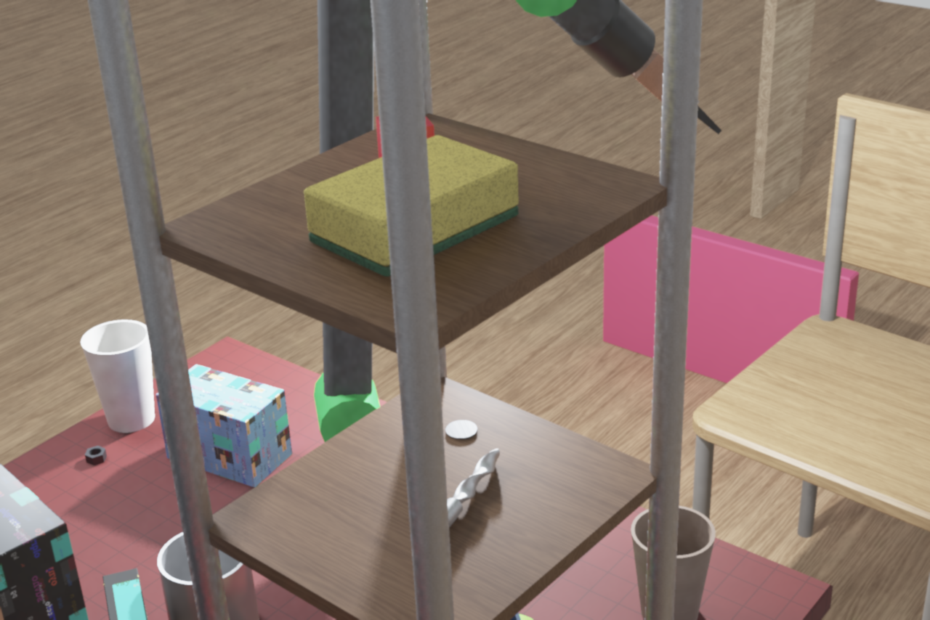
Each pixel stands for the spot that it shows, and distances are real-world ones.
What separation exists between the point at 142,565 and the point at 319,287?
61.9cm

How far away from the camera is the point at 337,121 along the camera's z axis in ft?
3.709

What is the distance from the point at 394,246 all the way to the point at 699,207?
316.4 centimetres

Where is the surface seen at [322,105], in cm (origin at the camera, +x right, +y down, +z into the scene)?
(-11.9, -17.0, 113.4)

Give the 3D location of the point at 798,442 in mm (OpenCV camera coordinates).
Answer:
(485, 193, 1982)

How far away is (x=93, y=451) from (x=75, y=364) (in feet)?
5.861

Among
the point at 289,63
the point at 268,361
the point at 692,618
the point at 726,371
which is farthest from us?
the point at 289,63

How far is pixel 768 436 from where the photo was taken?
1.998 metres

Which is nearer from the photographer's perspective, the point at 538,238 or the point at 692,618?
the point at 538,238

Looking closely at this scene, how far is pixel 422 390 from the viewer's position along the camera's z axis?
71.0 cm

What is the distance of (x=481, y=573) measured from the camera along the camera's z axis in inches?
35.11

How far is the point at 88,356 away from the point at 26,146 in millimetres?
3128

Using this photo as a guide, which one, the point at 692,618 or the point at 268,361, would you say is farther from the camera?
the point at 268,361

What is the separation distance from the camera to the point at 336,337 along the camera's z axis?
123.0 centimetres

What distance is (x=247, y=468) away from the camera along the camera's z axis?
1375 mm

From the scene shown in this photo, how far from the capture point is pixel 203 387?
1.403m

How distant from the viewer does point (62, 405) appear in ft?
9.841
